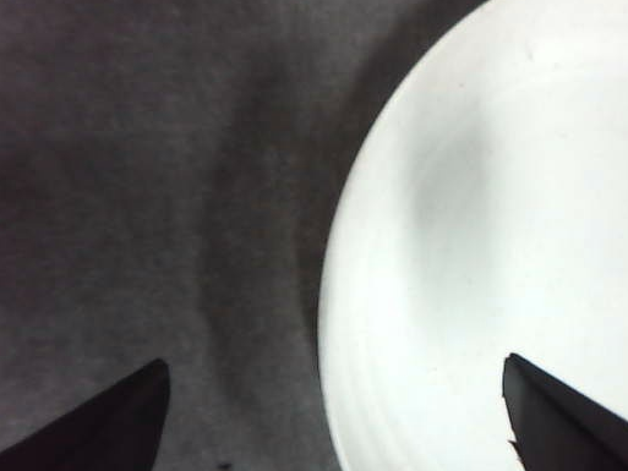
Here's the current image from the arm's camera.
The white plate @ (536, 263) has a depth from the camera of 17.7 cm.
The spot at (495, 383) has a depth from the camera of 17.6 cm.
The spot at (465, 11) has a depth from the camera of 17.3 cm.
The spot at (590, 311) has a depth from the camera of 18.2 cm.
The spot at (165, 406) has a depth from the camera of 12.3 cm.
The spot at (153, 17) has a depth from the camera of 15.5 cm.
